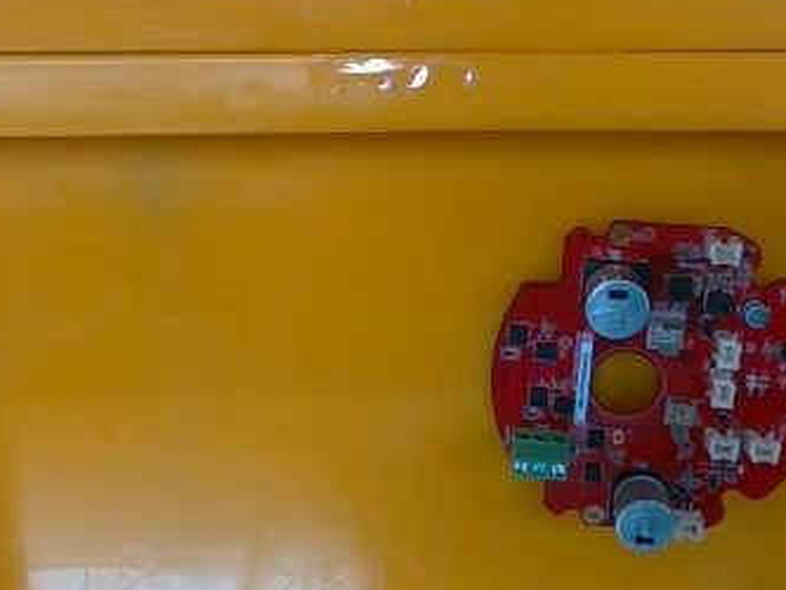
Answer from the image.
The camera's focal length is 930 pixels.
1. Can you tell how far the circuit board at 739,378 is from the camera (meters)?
0.254 meters
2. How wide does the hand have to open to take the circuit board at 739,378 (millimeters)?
86 millimeters
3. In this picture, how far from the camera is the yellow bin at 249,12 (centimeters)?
17.1 centimeters
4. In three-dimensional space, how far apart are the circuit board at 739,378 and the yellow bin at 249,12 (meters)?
0.164 meters
